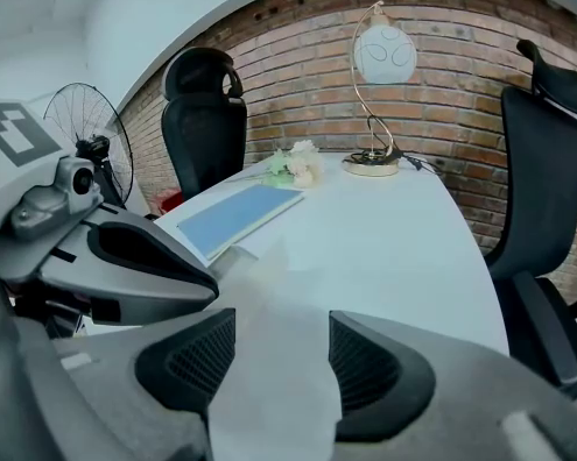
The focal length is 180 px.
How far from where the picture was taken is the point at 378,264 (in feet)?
0.613

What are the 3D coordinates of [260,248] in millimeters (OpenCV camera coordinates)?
(-38, 25, 239)

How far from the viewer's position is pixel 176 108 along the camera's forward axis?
31.3 cm

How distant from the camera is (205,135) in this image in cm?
44.4

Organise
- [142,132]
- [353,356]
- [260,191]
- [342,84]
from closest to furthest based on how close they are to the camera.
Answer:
[353,356], [260,191], [342,84], [142,132]

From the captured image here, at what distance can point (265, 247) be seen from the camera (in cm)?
23.9

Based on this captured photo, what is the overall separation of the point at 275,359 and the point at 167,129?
464mm

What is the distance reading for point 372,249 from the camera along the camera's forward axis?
0.208 metres

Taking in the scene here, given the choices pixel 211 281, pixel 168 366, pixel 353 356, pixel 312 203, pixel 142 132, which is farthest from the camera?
pixel 142 132

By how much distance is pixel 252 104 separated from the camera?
27.85 inches

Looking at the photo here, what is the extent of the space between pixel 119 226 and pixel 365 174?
0.456 metres

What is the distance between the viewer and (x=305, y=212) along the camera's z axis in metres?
0.302

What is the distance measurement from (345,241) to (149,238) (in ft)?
0.691

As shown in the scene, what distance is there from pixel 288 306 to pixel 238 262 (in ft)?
0.291

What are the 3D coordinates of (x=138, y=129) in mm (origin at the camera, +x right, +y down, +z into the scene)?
(-1439, -960, 1256)

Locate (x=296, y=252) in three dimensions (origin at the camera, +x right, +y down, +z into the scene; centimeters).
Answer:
(1.0, 2.7, 22.4)

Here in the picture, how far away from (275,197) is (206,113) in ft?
1.086

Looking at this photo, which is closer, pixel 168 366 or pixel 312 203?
pixel 168 366

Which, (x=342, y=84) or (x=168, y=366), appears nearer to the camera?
(x=168, y=366)

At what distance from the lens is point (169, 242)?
0.124m

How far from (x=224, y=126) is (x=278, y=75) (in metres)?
0.341

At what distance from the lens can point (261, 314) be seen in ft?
0.521
